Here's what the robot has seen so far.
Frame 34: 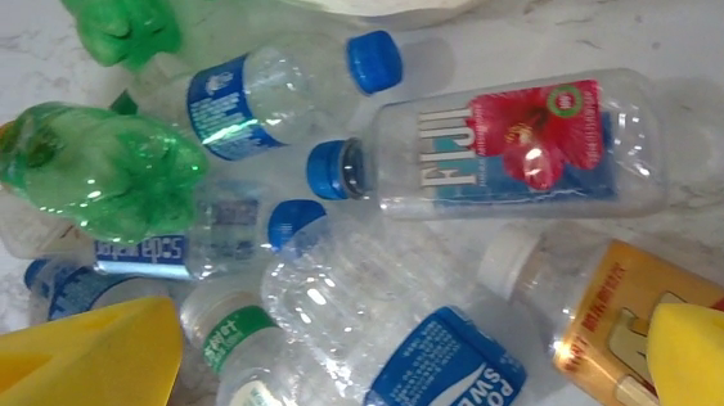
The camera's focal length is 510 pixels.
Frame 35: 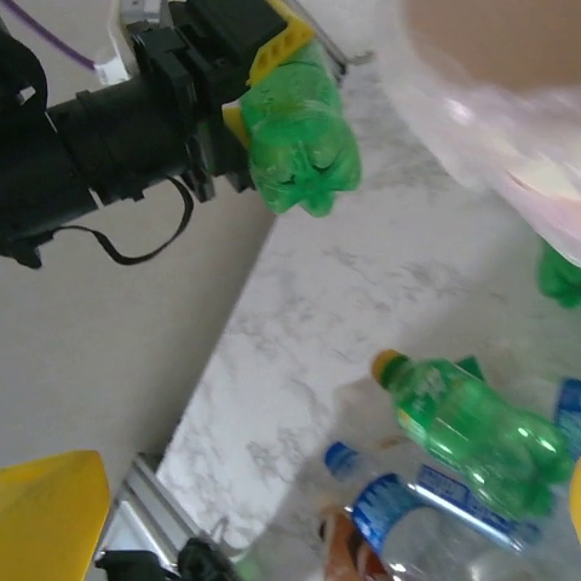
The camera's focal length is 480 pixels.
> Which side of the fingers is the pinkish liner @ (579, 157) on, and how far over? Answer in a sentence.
The horizontal offset in the image from the tool tip to the pinkish liner @ (579, 157) is 0.044 metres right.
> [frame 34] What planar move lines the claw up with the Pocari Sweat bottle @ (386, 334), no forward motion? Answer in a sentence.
The end effector points straight at the Pocari Sweat bottle @ (386, 334) after shifting 0.013 metres left and 0.110 metres down.
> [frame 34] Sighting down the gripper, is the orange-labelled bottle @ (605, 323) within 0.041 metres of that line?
No
